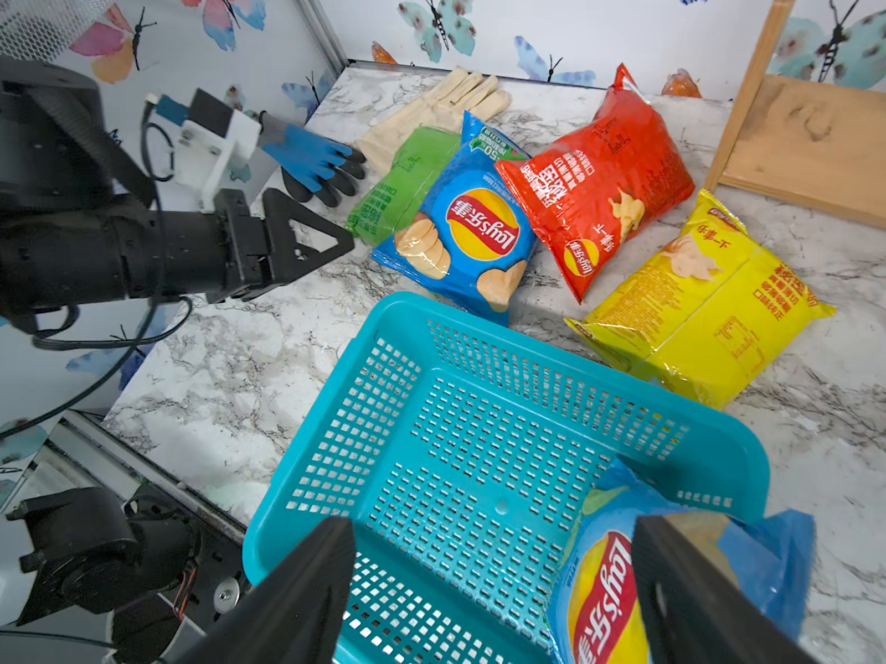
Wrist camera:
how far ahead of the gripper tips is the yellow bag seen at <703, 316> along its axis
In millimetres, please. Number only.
249
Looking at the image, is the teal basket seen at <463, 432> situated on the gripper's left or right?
left
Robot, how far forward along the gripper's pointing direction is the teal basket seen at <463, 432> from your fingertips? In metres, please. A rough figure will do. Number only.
0.26
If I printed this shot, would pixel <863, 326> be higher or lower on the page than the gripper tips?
higher
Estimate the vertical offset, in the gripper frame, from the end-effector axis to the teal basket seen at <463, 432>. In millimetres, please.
190 down
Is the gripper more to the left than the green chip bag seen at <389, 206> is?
no
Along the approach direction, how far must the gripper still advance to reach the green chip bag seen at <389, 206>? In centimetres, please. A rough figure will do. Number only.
42
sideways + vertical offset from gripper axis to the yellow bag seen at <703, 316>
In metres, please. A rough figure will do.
0.20 to the right and 0.05 down
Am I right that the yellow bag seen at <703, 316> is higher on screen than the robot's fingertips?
yes
